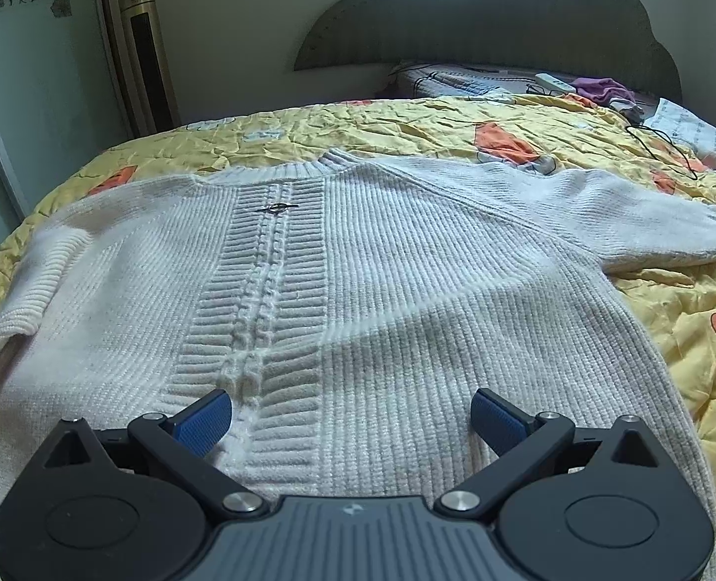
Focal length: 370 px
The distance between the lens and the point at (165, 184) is 0.37 meters.
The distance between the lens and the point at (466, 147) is 0.45 meters.
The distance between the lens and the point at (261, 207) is 0.34 meters.
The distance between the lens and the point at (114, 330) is 0.21 meters.
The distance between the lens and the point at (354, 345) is 0.18 meters.
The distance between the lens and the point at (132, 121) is 1.25 meters.
